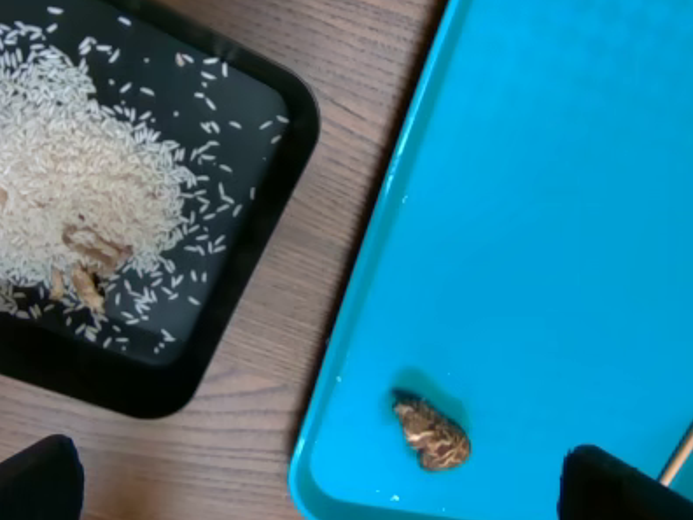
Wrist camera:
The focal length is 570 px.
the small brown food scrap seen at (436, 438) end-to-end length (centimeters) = 5.0
